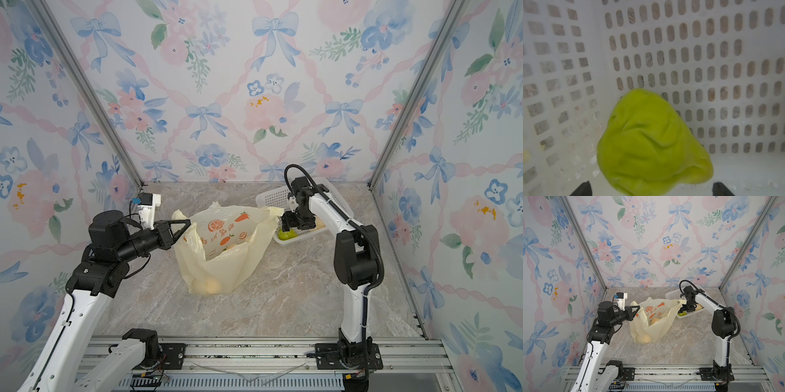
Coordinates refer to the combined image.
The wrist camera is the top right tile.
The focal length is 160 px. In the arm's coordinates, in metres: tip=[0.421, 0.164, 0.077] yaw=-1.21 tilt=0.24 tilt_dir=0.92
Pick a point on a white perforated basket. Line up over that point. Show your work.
White perforated basket: at (705, 36)
Spot straight below the gripper: (662, 146)
Offset right in the image ≈ 0.031 m
Offset up in the image ≈ 0.089 m
Image right, in the arm's axes = (cos(yaw), sin(yaw)) = (cos(-1.21), sin(-1.21)) = (0.353, -0.936)
Image up, in the arm's axes = (-sin(yaw), cos(yaw)) = (0.936, 0.353)
Move = offset right · image right + offset up · image up = 0.031 · (0.353, -0.936) + 0.089 · (0.936, 0.353) = (0.094, 0.002) m
New position = tip + move = (0.421, 0.164) + (0.094, 0.002) = (0.515, 0.166) m
Length of the move = √(0.094² + 0.002²) = 0.094 m
Already lined up (within 0.02 m)? 0.094 ≥ 0.02, so no
